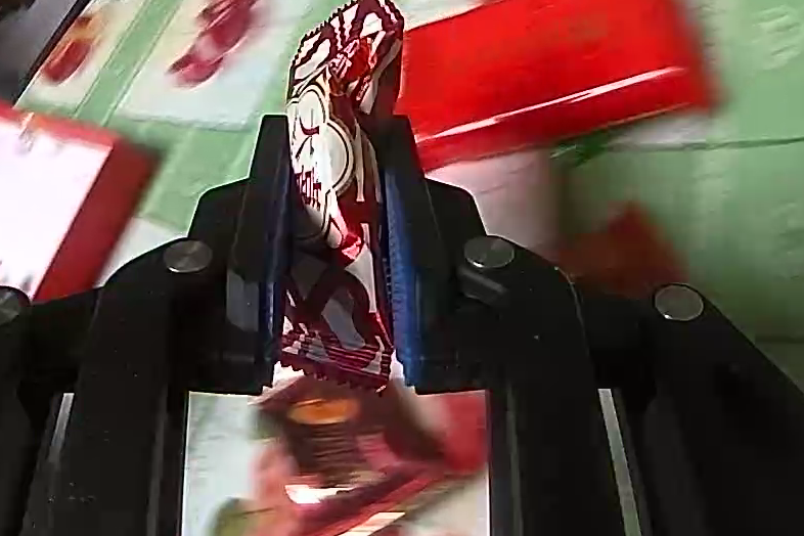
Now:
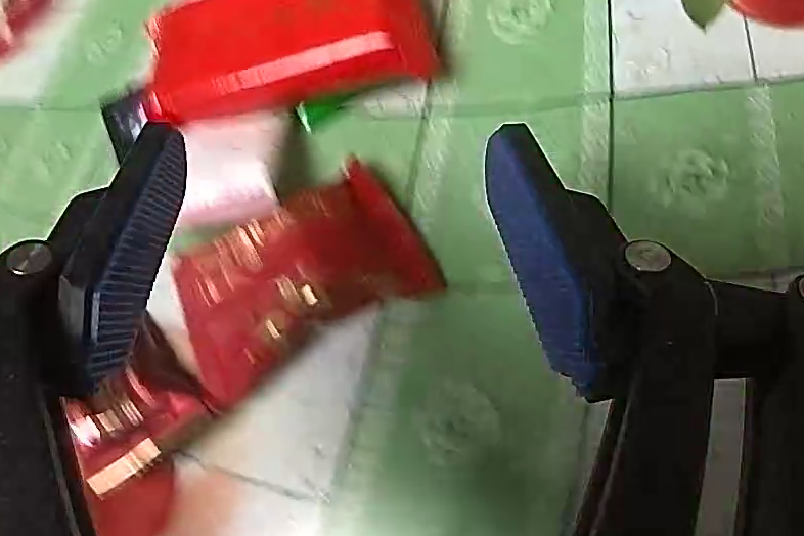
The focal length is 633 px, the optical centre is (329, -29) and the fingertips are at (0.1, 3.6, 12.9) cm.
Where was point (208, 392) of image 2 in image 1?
[450, 458]
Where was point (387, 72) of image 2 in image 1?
[658, 102]
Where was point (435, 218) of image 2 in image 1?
[719, 270]
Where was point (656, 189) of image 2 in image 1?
out of view
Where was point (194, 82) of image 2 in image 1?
[448, 112]
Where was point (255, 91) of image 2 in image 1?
[515, 123]
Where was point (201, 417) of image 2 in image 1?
[440, 484]
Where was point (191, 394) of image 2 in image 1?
[431, 459]
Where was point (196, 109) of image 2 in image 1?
[451, 143]
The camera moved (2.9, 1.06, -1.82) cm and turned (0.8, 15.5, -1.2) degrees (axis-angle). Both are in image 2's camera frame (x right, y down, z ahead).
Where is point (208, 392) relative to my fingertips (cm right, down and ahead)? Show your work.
Match in image 1: (450, 458)
Lens distortion: too large to triangulate
Depth ≈ 14.9 cm
Right of the camera ≈ -3.5 cm
Down from the camera ≈ 12.0 cm
Offset = (right, down, depth) - fingertips = (-3.5, 12.0, 14.9) - (0.1, 3.6, 12.9) = (-3.6, 8.4, 2.0) cm
Between the fingers? no
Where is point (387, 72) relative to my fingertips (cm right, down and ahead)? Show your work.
Match in image 1: (658, 102)
Lens distortion: too large to triangulate
Depth ≈ 19.5 cm
Right of the camera = (x - centre x) * depth / focal length = (387 - 329) * 19.5 / 633 = 1.8 cm
Down from the camera = (y - centre y) * depth / focal length = (72 - (-29)) * 19.5 / 633 = 3.1 cm
Offset = (right, down, depth) - fingertips = (1.8, 3.1, 19.5) - (0.1, 3.6, 12.9) = (1.7, -0.5, 6.6) cm
Between the fingers? no
